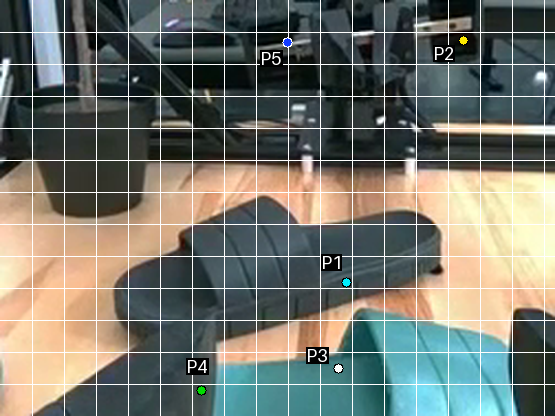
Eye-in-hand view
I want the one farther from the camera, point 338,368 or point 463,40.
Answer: point 463,40
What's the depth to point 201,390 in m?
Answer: 0.092 metres
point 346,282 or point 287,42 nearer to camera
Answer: point 346,282
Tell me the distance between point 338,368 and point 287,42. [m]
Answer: 0.325 metres
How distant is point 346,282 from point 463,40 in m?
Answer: 0.213 metres
